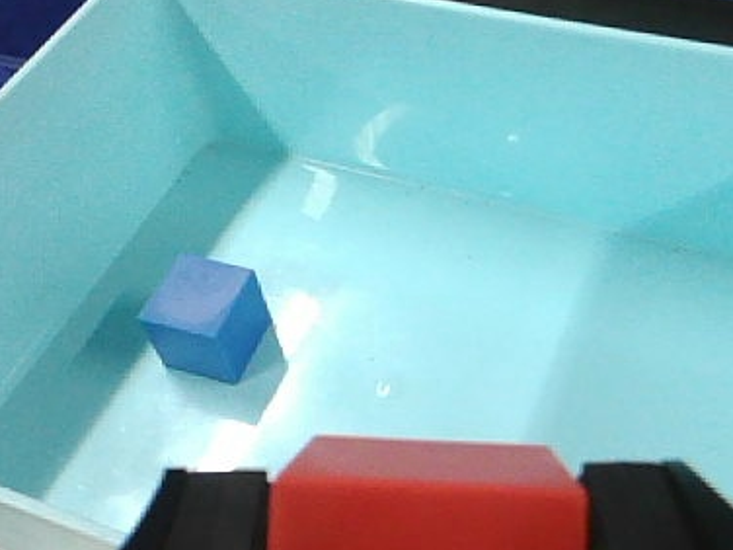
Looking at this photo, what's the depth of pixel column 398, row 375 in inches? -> 15.3
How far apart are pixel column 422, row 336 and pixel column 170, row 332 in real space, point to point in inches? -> 3.9
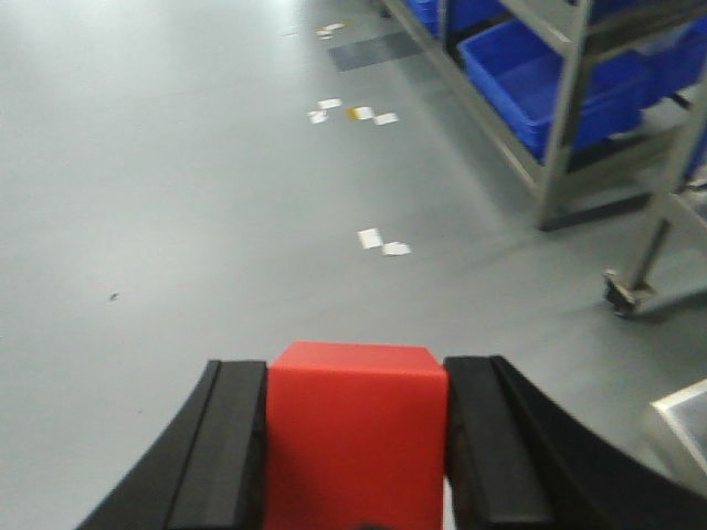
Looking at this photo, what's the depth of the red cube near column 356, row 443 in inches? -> 4.1
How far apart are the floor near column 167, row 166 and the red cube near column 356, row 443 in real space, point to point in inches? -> 68.3
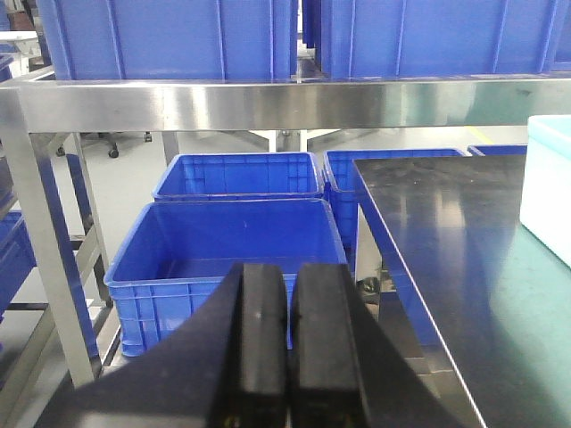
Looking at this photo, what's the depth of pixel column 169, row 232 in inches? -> 40.9
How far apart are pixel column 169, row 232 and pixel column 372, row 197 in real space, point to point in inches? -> 25.9
